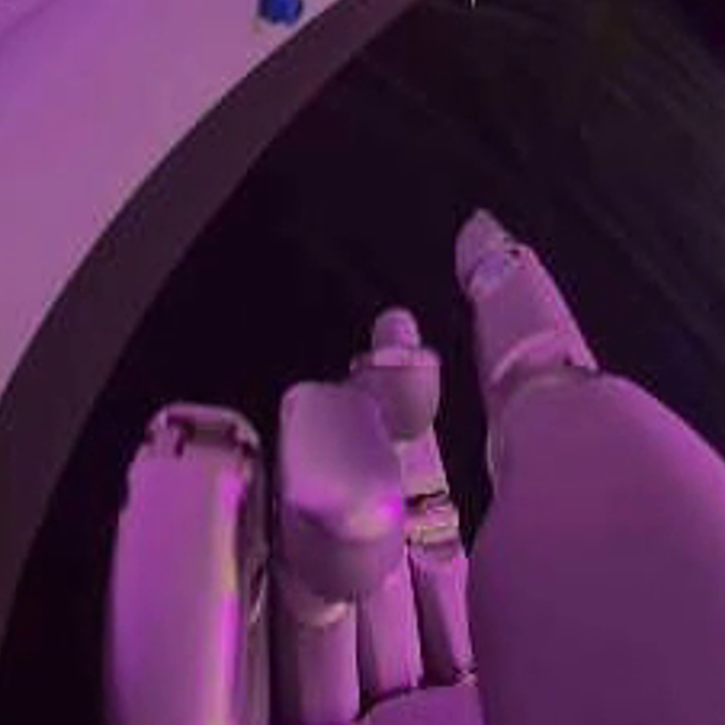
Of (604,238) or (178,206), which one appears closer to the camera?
(178,206)

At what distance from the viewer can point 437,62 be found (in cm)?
98.1

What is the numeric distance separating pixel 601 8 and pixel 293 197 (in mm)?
1498

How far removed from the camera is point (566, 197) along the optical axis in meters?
0.95

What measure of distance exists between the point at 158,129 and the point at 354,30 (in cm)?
26.4

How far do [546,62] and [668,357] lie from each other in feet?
2.59

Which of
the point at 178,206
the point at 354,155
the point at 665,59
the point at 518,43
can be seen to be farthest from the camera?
the point at 665,59

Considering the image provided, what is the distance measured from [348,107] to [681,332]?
95.3cm

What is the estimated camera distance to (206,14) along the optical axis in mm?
199

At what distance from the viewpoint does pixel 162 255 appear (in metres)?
0.30

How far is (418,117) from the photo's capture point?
35.85 inches

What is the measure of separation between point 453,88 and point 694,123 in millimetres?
1191

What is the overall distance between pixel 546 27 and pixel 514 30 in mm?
169

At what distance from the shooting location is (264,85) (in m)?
0.32

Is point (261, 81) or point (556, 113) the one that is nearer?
point (261, 81)

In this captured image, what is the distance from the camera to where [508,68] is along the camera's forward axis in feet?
3.43

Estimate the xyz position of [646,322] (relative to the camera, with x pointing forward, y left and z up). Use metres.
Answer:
(0.911, -0.693, 0.098)

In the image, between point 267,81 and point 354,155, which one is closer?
point 267,81

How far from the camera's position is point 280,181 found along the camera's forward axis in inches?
30.97

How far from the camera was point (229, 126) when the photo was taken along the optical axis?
0.30m

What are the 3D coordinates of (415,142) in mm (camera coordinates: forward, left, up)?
(885, -96, 375)

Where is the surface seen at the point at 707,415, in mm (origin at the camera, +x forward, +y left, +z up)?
(882, -898, -93)

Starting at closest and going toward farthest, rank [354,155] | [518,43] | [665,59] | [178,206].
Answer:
[178,206]
[354,155]
[518,43]
[665,59]
